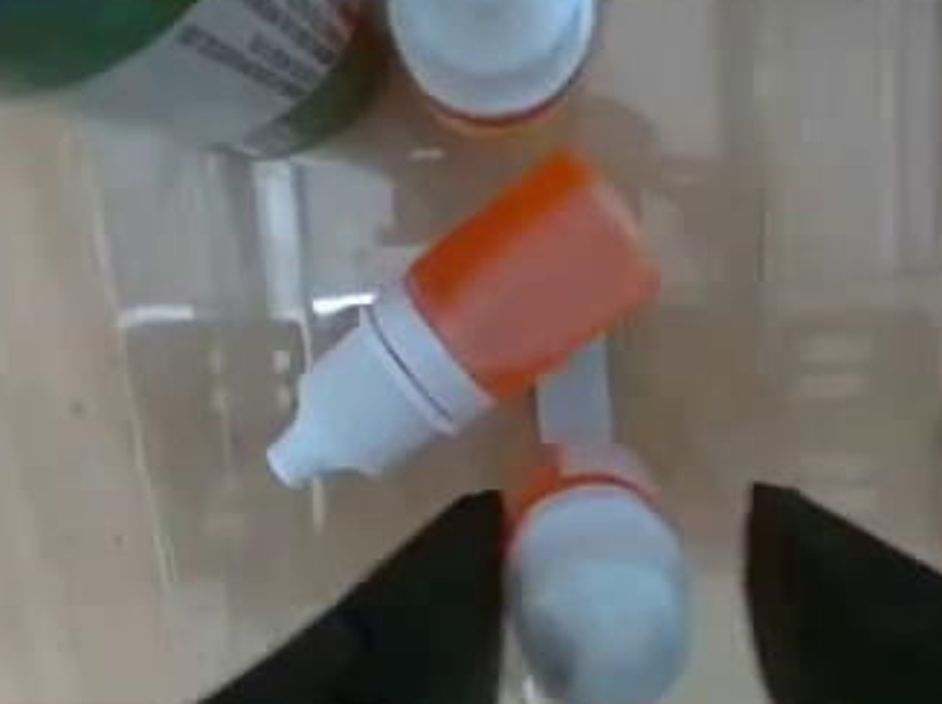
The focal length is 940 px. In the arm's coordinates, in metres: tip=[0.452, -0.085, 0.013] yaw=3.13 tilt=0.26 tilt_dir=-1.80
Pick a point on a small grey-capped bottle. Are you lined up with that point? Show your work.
Small grey-capped bottle: at (595, 595)
Going straight down, the gripper lands at: (616, 512)
Error right in the picture ≈ -0.006 m
Error up in the picture ≈ 0.000 m
Picture right, in the arm's axes = (cos(yaw), sin(yaw)) = (cos(3.13), sin(3.13)) = (-1.000, 0.012)
Picture up, in the arm's axes = (-sin(yaw), cos(yaw)) = (-0.012, -1.000)
Move = error right · picture right + error up · picture up = -0.006 · (-1.000, 0.012) + 0.000 · (-0.012, -1.000) = (0.006, 0.000) m
Goal = tip + move = (0.452, -0.085) + (0.006, 0.000) = (0.458, -0.085) m
Length of the move = √(0.006² + 0.000²) = 0.006 m
Lined up (within 0.02 m)? 0.006 < 0.02, so yes
